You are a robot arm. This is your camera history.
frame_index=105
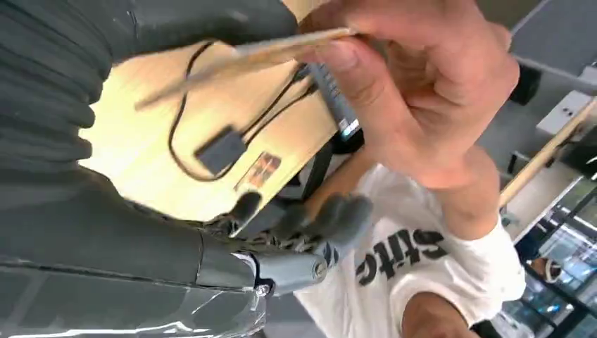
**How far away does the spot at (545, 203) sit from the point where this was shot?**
It's 2143 mm away.

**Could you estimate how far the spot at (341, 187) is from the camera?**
712 mm.

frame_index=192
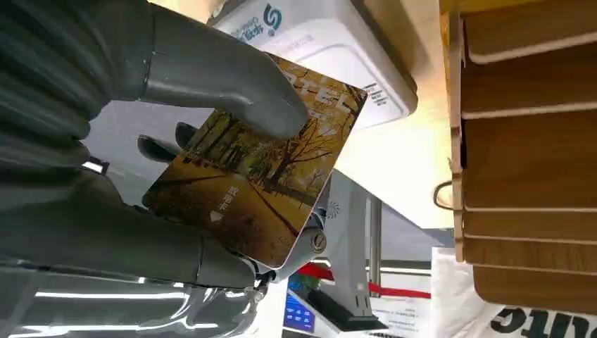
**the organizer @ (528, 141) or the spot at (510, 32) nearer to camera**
It's the spot at (510, 32).

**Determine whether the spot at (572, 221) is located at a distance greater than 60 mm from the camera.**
Yes

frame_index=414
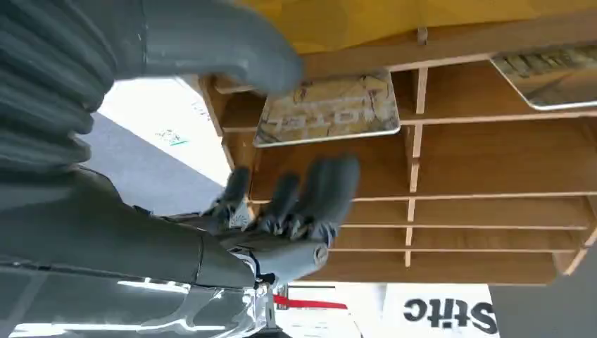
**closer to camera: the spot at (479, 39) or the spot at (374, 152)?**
The closer one is the spot at (479, 39).

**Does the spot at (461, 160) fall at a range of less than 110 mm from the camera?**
No

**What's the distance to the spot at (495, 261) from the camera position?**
It's about 215 mm away.

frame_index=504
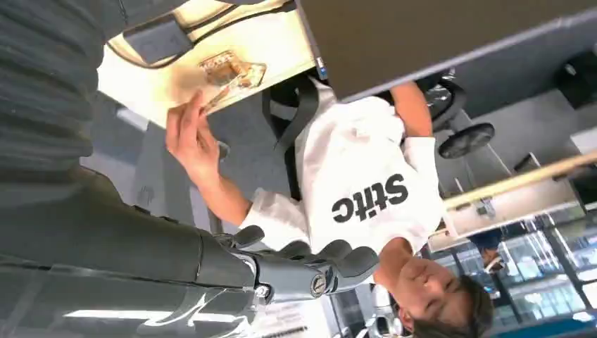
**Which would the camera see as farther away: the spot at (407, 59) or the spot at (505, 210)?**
It would be the spot at (505, 210).

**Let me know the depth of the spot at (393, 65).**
174 mm.

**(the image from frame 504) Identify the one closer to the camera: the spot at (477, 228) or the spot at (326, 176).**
The spot at (326, 176) is closest.

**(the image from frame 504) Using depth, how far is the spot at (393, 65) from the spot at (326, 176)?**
~567 mm

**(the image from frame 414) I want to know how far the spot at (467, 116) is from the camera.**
Its depth is about 138 mm.

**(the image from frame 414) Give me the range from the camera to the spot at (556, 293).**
298 mm from the camera.

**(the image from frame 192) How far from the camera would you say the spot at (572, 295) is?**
Depth: 173 mm.

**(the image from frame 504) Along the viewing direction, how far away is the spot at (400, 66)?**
Somewhere near 172 mm.

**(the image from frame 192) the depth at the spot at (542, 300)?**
178 mm or so.

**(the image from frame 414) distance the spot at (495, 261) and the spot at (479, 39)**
About 163 mm, straight-line.

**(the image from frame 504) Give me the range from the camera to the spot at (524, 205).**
2133 mm or so.

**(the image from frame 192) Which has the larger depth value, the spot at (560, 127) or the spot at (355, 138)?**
That's the spot at (355, 138).

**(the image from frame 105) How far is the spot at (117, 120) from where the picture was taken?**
That's 346 mm.

